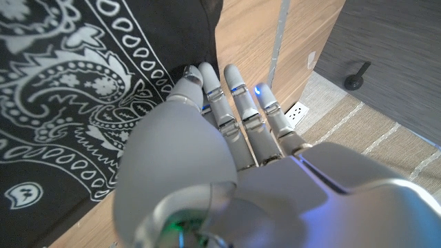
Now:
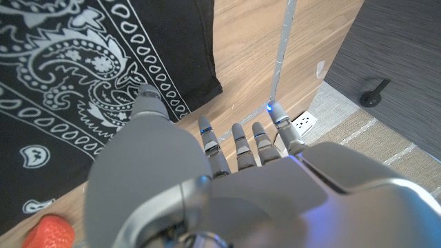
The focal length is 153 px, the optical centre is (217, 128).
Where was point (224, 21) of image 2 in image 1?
[222, 23]
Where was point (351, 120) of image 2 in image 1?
[340, 106]
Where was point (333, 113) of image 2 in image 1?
[323, 100]
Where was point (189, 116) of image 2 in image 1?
hidden
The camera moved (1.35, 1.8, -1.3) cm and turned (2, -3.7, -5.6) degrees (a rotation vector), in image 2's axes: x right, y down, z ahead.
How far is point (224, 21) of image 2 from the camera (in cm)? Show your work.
In image 1: (222, 23)
Lens distortion: small, but non-square pixels can throw off triangulation
Estimated depth ≈ 15.4 cm
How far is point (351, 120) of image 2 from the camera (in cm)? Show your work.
In image 1: (340, 106)
Lens distortion: small
With the camera's turn undone = (340, 106) rotated by (-2, 3.7, 5.6) degrees = (358, 124)
Parallax in x = 358 - 351 = 7 px, too small to triangulate
Estimated depth ≈ 56.0 cm
